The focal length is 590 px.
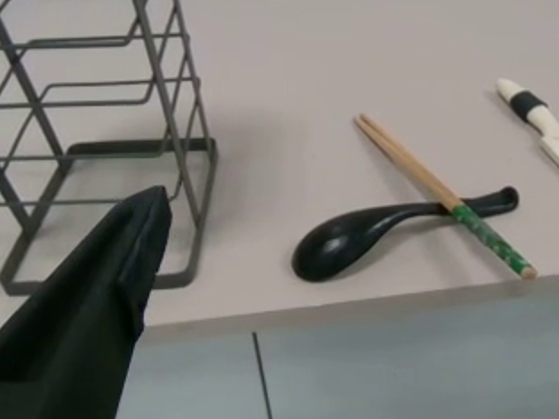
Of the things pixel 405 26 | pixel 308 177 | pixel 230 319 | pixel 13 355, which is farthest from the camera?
pixel 405 26

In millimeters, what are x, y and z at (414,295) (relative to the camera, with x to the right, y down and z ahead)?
(79, 51, 339)

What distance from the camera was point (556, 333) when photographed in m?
0.39

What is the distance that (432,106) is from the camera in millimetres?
506

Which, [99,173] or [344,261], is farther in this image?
[99,173]

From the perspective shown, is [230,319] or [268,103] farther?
[268,103]

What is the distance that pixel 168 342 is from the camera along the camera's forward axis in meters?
0.35

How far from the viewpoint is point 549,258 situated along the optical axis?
1.144 feet

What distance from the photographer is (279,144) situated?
1.569 feet

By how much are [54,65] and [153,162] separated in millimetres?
231

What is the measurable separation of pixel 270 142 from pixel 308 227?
0.360 feet

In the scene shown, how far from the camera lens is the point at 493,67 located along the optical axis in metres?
0.56

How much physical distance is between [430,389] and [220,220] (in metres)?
0.20

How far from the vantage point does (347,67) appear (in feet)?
1.90

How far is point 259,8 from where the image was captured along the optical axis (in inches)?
28.11

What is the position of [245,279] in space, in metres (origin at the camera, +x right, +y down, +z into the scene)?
(-0.020, 0.043, 0.362)

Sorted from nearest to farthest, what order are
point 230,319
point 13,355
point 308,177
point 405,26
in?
point 13,355, point 230,319, point 308,177, point 405,26

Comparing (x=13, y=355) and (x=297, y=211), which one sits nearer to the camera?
(x=13, y=355)

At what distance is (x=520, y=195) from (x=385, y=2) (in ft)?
1.28

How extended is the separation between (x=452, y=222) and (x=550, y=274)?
0.237 ft

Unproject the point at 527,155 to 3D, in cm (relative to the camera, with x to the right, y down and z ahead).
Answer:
(19.1, -4.2, 43.8)

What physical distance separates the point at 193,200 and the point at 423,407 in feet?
0.77

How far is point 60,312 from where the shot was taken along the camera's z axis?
0.10 meters
